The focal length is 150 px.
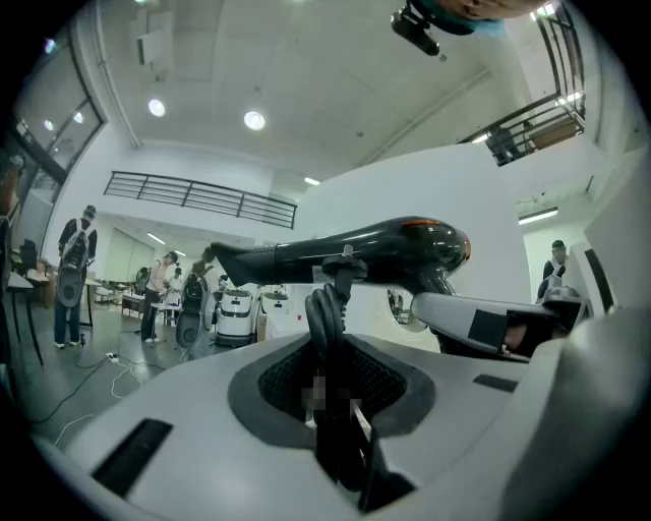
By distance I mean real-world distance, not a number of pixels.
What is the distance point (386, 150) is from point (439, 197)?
13.099 ft

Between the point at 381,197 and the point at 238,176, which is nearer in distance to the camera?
the point at 381,197

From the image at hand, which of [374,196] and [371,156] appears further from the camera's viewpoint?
[371,156]

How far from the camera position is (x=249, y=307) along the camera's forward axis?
2718 mm

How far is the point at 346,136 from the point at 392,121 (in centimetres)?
123.2

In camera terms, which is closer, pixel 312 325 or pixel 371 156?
pixel 312 325

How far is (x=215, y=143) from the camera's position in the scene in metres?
2.962

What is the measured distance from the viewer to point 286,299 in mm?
2835

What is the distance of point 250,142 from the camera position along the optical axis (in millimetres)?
3211

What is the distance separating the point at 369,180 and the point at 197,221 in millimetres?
3748

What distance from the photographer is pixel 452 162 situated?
27.84 inches

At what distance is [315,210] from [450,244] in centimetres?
260.3

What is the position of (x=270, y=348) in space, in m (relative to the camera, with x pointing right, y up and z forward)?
(-0.034, -0.053, 0.079)

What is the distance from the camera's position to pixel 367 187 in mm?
1437

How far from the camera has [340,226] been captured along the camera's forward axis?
1.778m

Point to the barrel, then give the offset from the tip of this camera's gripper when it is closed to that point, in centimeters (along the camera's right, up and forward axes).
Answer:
(387, 249), offset (5.0, 6.1, 3.5)

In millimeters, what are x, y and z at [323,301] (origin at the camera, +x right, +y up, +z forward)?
(-3, -30, 102)

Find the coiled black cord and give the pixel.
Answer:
(326, 316)

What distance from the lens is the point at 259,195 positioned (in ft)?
11.806
